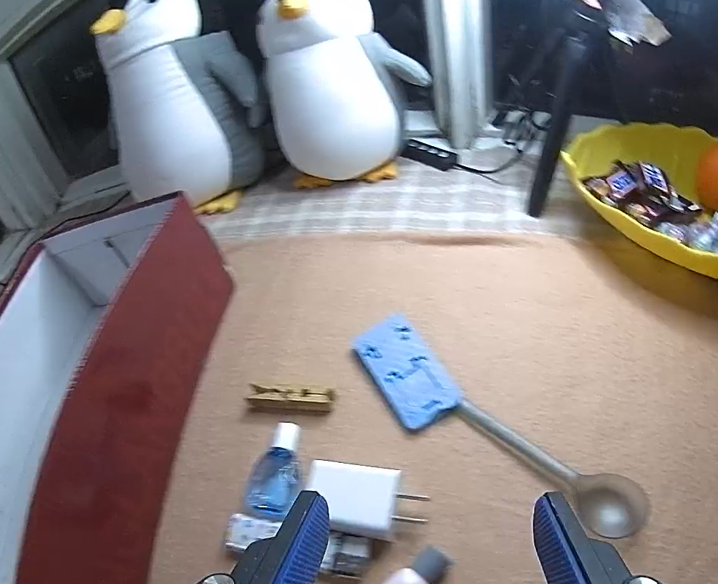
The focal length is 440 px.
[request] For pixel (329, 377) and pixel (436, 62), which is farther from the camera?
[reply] Pixel (436, 62).
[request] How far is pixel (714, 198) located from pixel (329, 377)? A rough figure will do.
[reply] 36 centimetres.
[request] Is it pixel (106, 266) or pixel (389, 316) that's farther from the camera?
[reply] Pixel (106, 266).
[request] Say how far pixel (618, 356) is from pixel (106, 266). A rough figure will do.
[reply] 42 centimetres.
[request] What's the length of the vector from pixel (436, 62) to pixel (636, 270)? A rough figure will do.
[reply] 28 centimetres.
